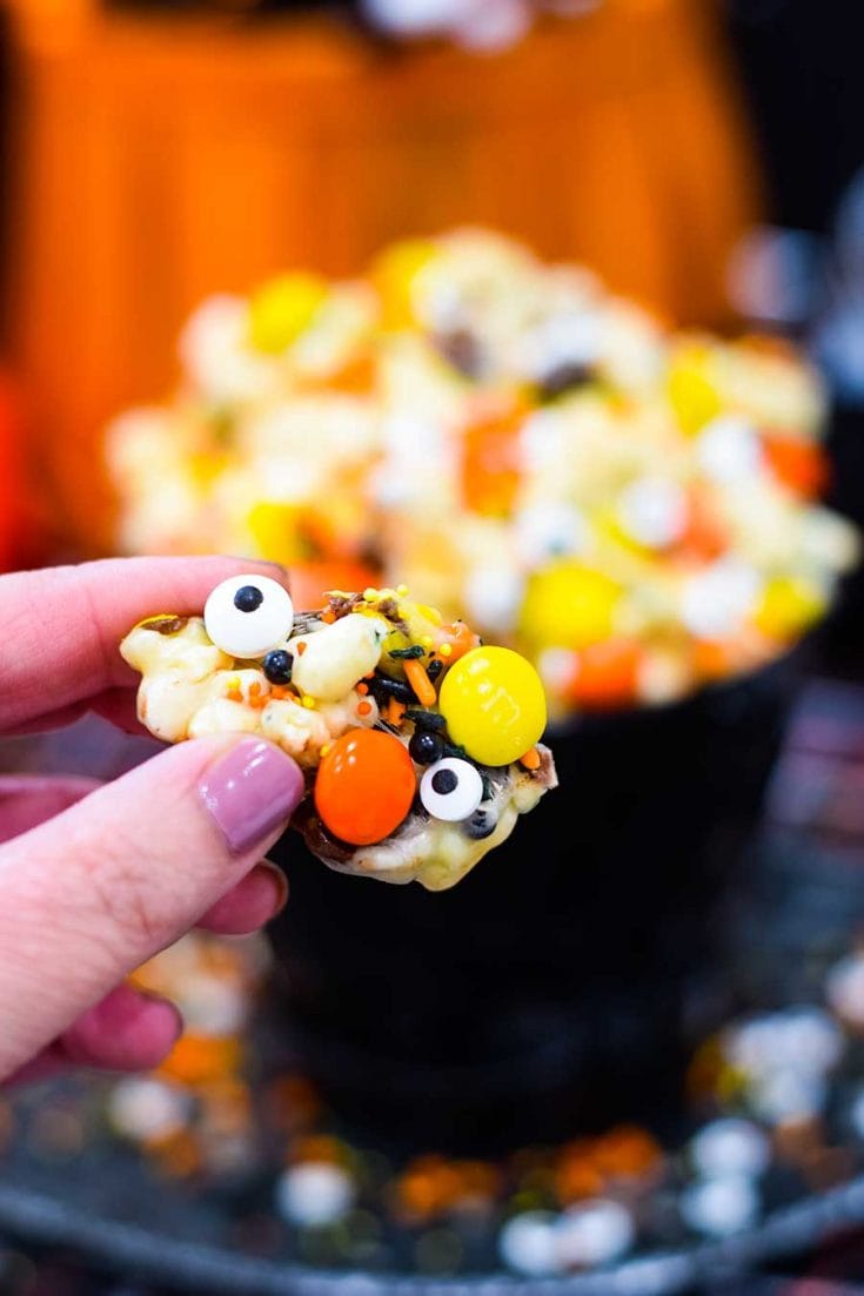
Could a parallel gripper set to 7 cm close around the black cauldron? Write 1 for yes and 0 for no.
0
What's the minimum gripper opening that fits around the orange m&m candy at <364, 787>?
Probably around 1.3 cm.
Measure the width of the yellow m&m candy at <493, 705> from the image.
That'd be about 1.4 cm.
